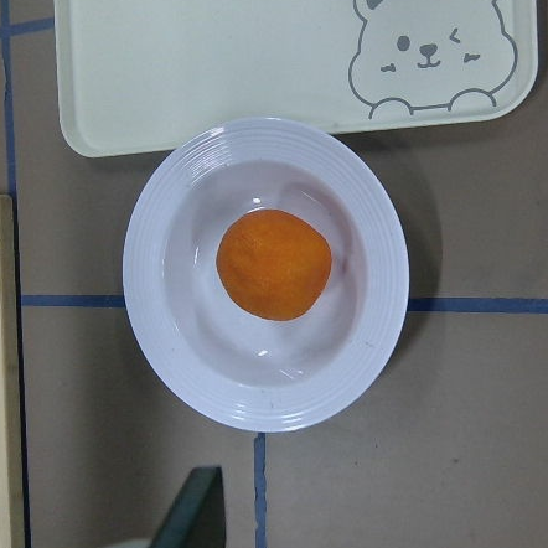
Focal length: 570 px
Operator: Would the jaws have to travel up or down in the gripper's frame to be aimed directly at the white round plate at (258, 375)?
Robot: down
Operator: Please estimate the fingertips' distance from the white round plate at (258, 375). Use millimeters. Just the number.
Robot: 281
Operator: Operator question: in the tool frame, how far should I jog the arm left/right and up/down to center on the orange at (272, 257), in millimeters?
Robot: left by 64, up by 47
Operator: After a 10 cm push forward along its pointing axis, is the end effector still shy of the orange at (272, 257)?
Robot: yes
